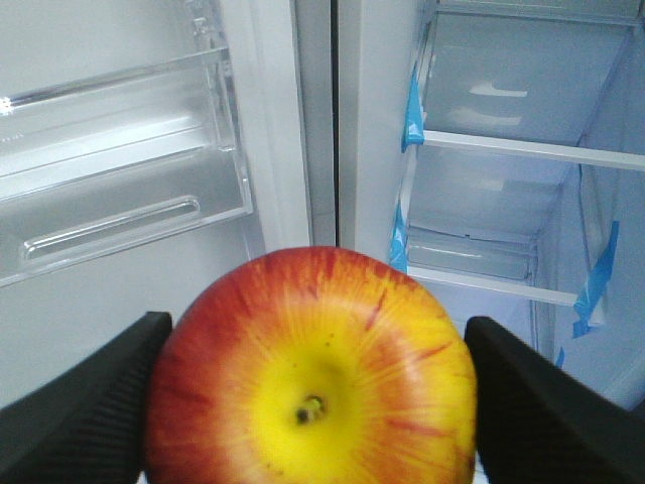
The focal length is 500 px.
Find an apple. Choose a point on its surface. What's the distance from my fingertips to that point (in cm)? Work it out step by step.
Where the fingertips would meet: pixel (324, 348), depth ≈ 12.0 cm
Apple: pixel (314, 368), depth ≈ 9.4 cm
Forward = object depth - fingertip depth = 9.4 - 12.0 = -2.6 cm
Right of the fingertips ≈ -0.2 cm
Down from the fingertips ≈ -0.3 cm
Distance = sqrt(forward^2 + right^2 + down^2) = sqrt((-2.6)^2 + (-0.2)^2 + (-0.3)^2) = 2.6 cm
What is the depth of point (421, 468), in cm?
8.7
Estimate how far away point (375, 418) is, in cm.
9.1
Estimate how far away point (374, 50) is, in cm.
31.7
